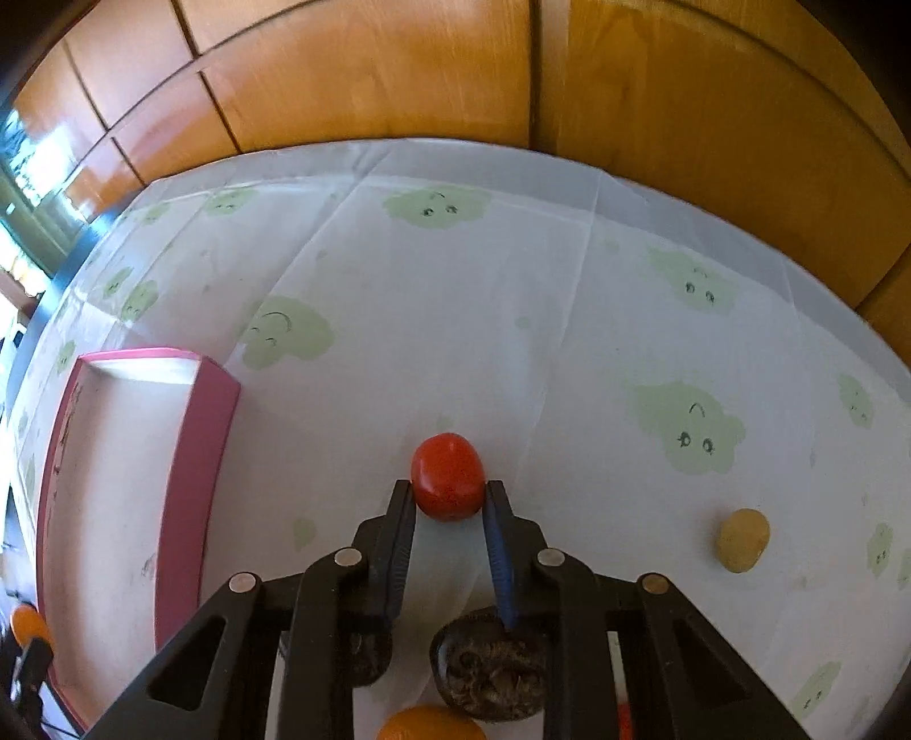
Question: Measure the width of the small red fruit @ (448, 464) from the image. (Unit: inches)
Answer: approximately 1 inch

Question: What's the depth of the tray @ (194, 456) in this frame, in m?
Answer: approximately 0.12 meters

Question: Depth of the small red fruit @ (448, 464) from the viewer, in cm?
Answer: approximately 12 centimeters

